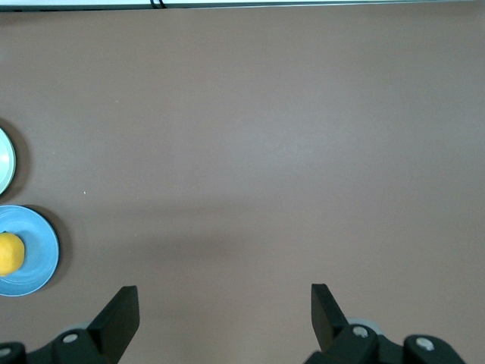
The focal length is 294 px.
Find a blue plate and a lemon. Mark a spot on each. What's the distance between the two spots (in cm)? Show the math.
Blue plate: at (40, 259), depth ~ 63.9 cm
Lemon: at (9, 254), depth ~ 59.1 cm
Difference across the image ~ 3.6 cm
Depth difference = 63.9 - 59.1 = 4.8 cm
Total distance = sqrt(difference across the image**2 + depth difference**2) = sqrt(3.6**2 + 4.8**2) = 6.0 cm
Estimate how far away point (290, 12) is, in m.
0.613
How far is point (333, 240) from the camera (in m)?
0.642
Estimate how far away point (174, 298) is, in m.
0.652
